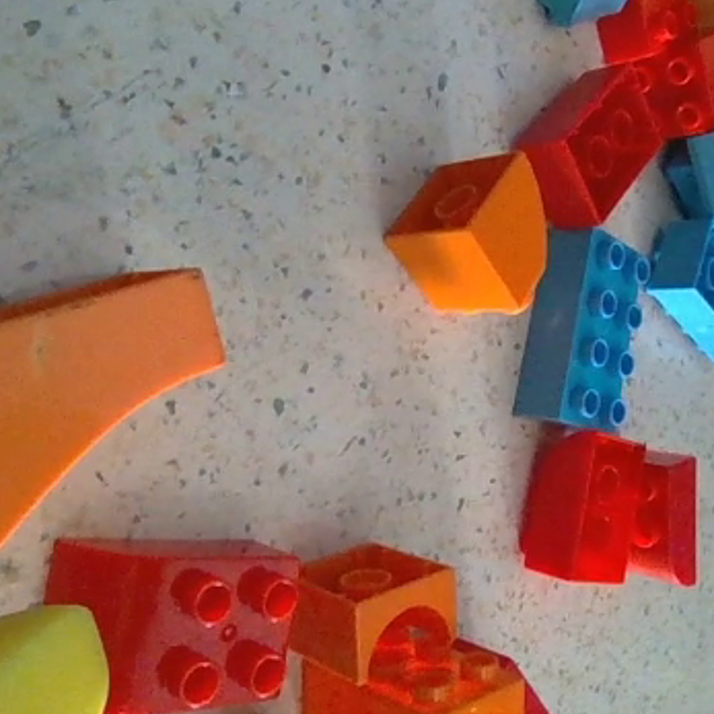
Question: If the image's left-right axis were reversed, which side of the small orange studded plastic brick located at (468, 239) would the blue brick located at (577, 363) be on: left or right?
Answer: Left

Question: To pass between the blue brick located at (577, 363) and the small orange studded plastic brick located at (468, 239) without going around either, which side of the blue brick located at (577, 363) should the fingers skim past, left or right?
Answer: Left

